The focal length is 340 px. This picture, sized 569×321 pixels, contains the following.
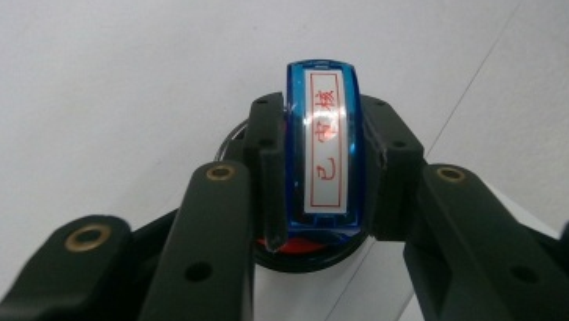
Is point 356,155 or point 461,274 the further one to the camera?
point 356,155

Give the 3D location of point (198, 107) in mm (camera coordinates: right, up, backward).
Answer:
(-40, 25, -159)

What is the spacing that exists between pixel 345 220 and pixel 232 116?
81 mm

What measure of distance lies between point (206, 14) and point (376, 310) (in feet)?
0.531

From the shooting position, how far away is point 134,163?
15.0 centimetres

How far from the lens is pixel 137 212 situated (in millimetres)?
143

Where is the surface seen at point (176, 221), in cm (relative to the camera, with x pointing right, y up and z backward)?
(-2.0, -1.2, -6.5)

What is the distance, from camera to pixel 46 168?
0.485 ft

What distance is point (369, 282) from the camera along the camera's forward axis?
13.6cm

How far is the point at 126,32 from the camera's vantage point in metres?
0.172

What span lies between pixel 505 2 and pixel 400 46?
0.072 meters

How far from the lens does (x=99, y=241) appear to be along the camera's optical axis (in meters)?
0.062

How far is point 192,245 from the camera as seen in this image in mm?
59

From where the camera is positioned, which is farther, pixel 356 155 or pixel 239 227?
pixel 356 155

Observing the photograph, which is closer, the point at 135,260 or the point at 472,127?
the point at 135,260

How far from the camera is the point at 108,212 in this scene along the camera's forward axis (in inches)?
5.60

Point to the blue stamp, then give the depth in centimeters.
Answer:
(323, 151), 9.9 centimeters

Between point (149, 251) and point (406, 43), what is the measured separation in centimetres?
15.9
